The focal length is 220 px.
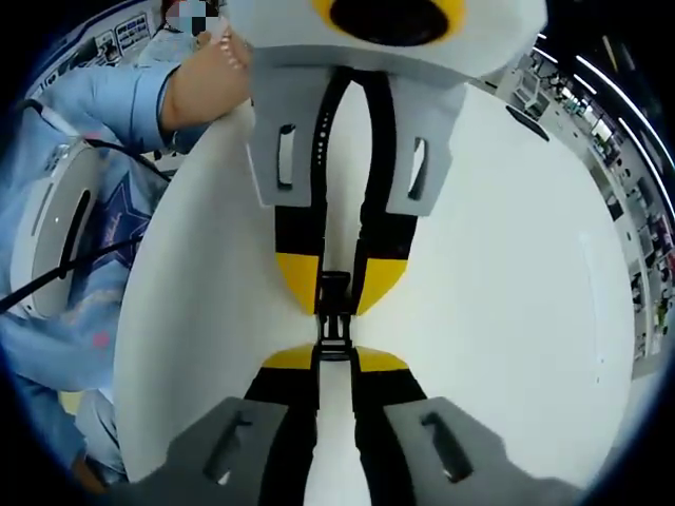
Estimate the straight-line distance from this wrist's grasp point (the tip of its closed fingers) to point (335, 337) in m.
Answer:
0.01

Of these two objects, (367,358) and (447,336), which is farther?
(447,336)

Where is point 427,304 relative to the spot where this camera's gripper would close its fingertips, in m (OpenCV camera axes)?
(0.049, -0.020, 0.009)

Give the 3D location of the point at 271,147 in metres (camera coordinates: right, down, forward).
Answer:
(-0.025, -0.039, 0.075)

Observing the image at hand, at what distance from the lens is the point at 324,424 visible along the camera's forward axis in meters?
0.10

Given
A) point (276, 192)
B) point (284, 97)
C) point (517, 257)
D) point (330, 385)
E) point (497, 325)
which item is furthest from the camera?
point (517, 257)

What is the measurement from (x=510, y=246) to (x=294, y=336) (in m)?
0.20

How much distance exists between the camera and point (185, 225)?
146 mm

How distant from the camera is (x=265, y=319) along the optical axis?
0.12 meters

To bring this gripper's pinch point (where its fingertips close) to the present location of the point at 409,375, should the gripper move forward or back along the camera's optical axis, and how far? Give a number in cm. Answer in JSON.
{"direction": "back", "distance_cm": 5.4}

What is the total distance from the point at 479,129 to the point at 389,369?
358 mm

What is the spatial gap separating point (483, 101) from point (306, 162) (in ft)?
1.73

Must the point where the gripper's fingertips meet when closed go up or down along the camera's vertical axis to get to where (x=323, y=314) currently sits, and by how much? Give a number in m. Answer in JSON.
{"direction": "up", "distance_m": 0.019}

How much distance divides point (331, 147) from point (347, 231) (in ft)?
0.30

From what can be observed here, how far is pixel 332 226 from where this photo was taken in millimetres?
155

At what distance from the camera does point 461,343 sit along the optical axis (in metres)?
0.13

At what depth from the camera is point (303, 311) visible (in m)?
0.13

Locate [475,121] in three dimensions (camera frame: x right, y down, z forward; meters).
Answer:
(0.225, -0.212, 0.266)

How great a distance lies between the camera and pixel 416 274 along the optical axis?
145 mm

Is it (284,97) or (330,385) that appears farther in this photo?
(330,385)

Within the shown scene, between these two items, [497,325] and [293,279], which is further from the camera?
[497,325]

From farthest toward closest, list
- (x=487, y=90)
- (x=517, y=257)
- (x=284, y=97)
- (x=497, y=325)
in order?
(x=487, y=90) → (x=517, y=257) → (x=497, y=325) → (x=284, y=97)

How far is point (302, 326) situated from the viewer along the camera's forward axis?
4.92 inches

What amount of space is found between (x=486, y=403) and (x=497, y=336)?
53 millimetres

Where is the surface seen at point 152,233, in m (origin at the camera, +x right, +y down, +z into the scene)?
(-0.158, -0.015, 0.141)

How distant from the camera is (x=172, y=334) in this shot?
0.366 ft

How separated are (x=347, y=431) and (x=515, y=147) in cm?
44.2
